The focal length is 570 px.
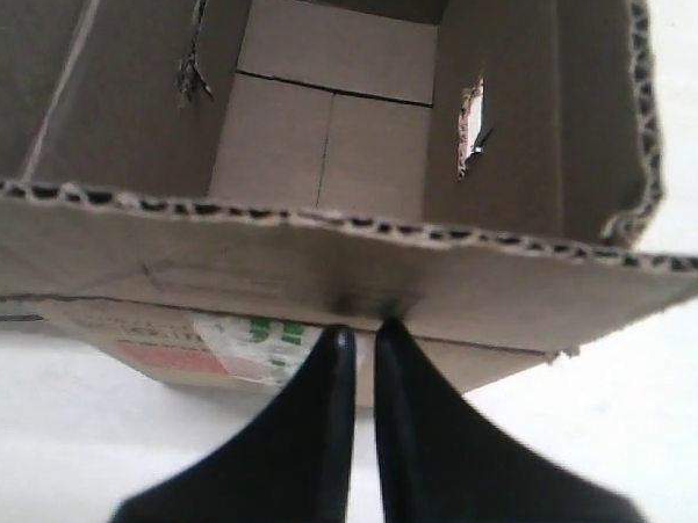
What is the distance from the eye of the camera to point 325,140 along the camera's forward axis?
0.357m

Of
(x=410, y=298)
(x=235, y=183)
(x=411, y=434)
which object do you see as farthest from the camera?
(x=235, y=183)

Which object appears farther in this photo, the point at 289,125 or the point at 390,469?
the point at 289,125

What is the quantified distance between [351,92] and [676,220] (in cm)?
23.9

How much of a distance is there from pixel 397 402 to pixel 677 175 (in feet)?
1.318

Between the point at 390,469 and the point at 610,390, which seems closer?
the point at 390,469

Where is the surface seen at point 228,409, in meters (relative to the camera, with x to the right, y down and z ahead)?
(-0.064, 0.079, 0.308)

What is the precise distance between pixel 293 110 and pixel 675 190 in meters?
0.272

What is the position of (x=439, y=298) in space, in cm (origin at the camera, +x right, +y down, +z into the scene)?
(1.7, 0.7, 11.0)

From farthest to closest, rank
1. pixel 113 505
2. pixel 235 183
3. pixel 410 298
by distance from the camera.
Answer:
pixel 235 183 → pixel 113 505 → pixel 410 298

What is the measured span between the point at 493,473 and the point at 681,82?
0.473 meters

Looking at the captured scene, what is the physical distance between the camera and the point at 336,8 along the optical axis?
39.3cm

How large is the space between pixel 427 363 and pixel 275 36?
331 mm

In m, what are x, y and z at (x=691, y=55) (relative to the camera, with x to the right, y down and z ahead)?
(0.271, -0.164, 0.451)

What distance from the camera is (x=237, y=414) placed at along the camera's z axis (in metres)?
0.309

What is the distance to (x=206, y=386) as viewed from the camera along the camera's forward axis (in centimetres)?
30.8

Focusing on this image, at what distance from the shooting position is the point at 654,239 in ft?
1.271

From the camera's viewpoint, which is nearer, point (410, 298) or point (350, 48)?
point (410, 298)

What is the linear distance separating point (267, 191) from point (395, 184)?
0.078 metres

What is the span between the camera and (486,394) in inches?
13.14

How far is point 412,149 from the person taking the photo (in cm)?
36.2

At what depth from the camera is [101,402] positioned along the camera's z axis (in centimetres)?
30.0

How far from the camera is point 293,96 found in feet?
1.193
